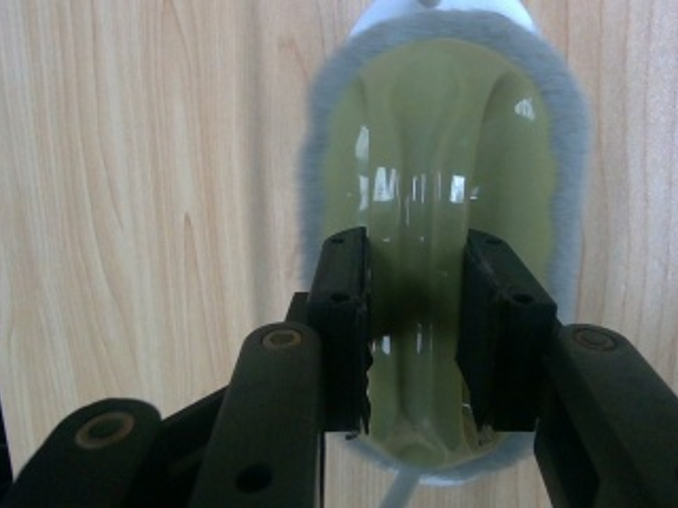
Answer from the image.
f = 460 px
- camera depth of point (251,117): 197mm
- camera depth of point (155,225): 234mm
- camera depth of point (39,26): 245mm
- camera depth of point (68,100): 245mm
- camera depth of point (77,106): 243mm
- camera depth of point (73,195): 258mm
